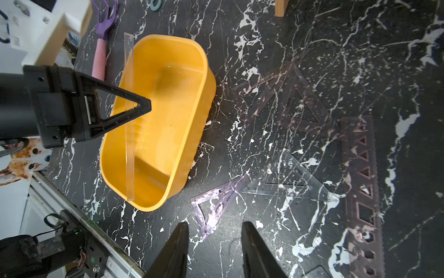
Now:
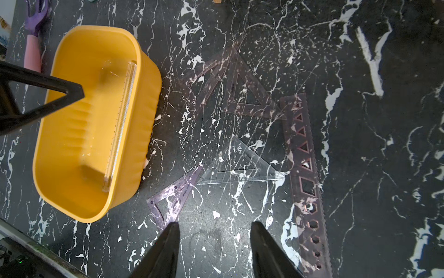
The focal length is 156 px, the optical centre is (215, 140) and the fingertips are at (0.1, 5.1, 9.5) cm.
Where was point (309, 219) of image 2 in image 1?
[364, 248]
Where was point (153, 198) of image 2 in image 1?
[197, 198]
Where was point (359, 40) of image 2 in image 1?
out of view
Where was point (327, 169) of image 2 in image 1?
[391, 199]
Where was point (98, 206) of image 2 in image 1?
[150, 197]
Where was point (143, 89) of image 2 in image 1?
[204, 97]
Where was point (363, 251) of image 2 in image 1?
out of view
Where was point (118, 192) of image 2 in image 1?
[171, 189]
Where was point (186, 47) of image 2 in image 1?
[243, 58]
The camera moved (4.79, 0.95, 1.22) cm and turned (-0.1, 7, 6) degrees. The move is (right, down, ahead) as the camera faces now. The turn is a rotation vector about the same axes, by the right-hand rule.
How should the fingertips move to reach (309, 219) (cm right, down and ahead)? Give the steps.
In image 1: (364, 248)
Lens distortion: small
Without the rotation = (364, 248) rotated by (0.1, -7, -6) degrees = (340, 223)
Shift in x = 340 - 309 = 31 px
Pixels from centre = 340 - 215 = 125 px
Depth = (focal length * move right - pixels from centre * move ahead) / shift = (156 * 4.79 - 125 * 1.22) / 31 = (747.24 - 152.5) / 31 = 594.74 / 31 = 19.2 cm
Right of the camera ≈ 11.6 cm
Down from the camera ≈ 9.0 cm
From the fingertips = (right, down, depth) - fingertips = (11.6, 9.0, 19.2) - (0.1, 5.1, 9.5) = (11.5, 3.9, 9.7) cm
Between the fingers? no
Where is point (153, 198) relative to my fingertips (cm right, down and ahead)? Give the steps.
In image 1: (197, 198)
Lens distortion: small
Without the rotation = (197, 198) rotated by (0.1, -7, -6) degrees = (184, 201)
Shift in x = 184 - 153 = 31 px
Pixels from centre = 184 - 215 = -31 px
Depth = (focal length * move right - pixels from centre * move ahead) / shift = (156 * 4.79 - (-31) * 1.22) / 31 = (747.24 - (-37.82)) / 31 = 785.06 / 31 = 25.3 cm
Right of the camera ≈ -10.0 cm
Down from the camera ≈ 8.8 cm
From the fingertips = (right, down, depth) - fingertips = (-10.0, 8.8, 25.3) - (0.1, 5.1, 9.5) = (-10.1, 3.7, 15.8) cm
Between the fingers? no
